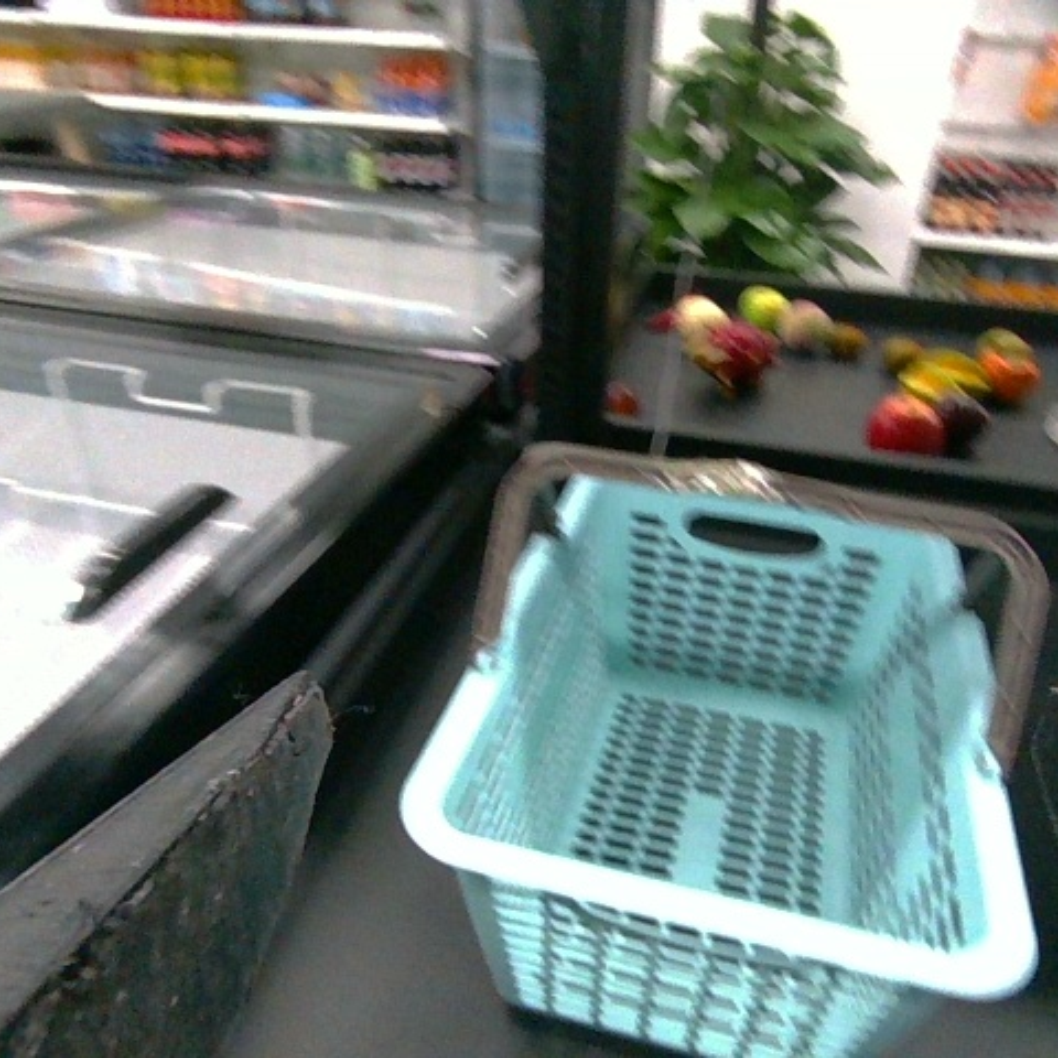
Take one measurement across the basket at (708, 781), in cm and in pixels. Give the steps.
Real size ≈ 29.5 cm
Edge pixels: (437, 728), (1004, 790)
Apparent size = √((1004 - 437)² + (790 - 728)²) = 570 px
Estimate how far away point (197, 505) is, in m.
0.702
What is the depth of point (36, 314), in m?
1.067
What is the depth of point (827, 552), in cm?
70.6
